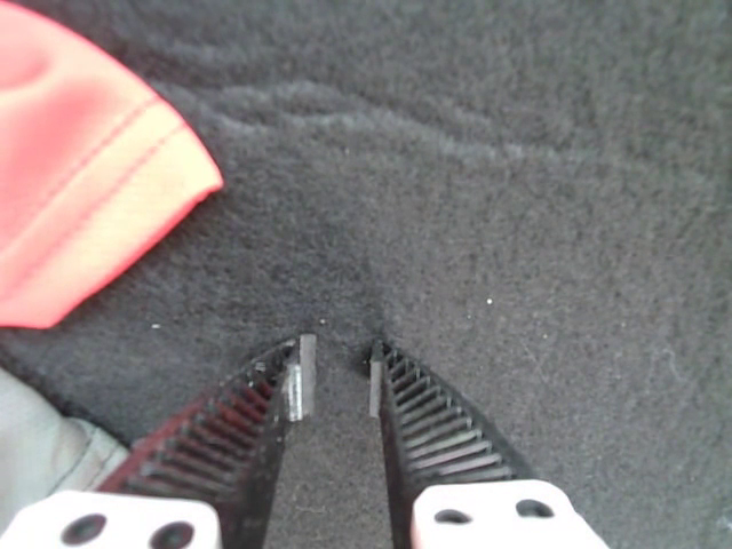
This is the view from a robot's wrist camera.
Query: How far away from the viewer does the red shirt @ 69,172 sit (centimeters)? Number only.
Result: 12.7
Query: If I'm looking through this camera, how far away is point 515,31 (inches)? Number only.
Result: 5.0
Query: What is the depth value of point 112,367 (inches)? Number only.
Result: 6.0
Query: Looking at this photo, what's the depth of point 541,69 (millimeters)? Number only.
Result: 130
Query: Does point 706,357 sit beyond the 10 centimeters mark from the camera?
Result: yes
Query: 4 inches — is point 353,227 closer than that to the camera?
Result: no
